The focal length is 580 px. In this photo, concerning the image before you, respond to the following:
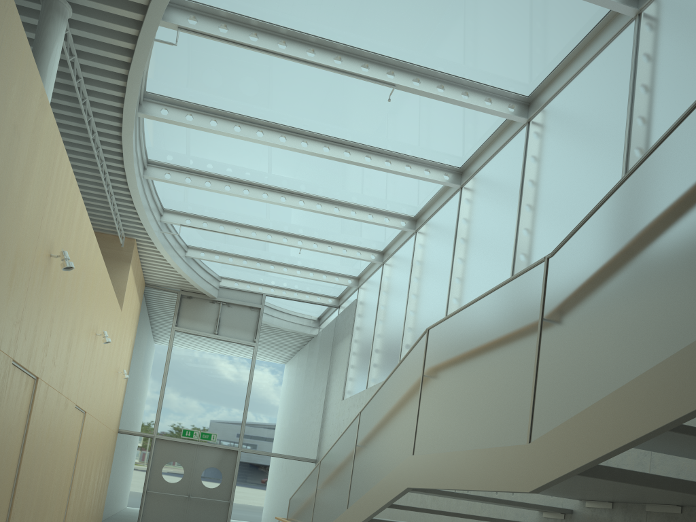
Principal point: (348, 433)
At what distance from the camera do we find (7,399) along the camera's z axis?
503 cm

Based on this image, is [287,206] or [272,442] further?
[272,442]

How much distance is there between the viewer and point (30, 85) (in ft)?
13.8

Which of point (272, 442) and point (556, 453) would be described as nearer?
point (556, 453)

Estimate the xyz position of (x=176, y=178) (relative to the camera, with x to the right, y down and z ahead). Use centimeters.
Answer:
(-267, -397, 898)

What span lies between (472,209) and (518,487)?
6.11 m

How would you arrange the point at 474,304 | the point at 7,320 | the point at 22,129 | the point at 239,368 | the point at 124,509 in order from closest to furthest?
the point at 474,304
the point at 22,129
the point at 7,320
the point at 124,509
the point at 239,368

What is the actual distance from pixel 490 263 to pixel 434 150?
2025 mm

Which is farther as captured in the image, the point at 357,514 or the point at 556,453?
the point at 357,514

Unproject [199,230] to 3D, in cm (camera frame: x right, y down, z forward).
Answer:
(-292, -401, 1136)

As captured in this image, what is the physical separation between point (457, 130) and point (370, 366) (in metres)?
4.84

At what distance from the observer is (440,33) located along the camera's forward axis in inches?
230

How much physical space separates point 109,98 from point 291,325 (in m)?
8.19

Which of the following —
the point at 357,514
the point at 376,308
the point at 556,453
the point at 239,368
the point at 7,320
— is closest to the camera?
the point at 556,453

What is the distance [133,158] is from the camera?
7.72m

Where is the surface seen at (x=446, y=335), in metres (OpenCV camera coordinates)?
(0.71, -0.71, 4.15)

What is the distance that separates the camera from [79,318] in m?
7.19

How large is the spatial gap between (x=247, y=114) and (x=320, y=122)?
939 mm

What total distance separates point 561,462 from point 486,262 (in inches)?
205

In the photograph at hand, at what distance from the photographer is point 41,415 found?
20.1 feet

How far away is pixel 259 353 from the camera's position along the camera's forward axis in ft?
47.0

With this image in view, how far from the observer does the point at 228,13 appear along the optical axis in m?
5.77

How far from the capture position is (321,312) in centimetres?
1483
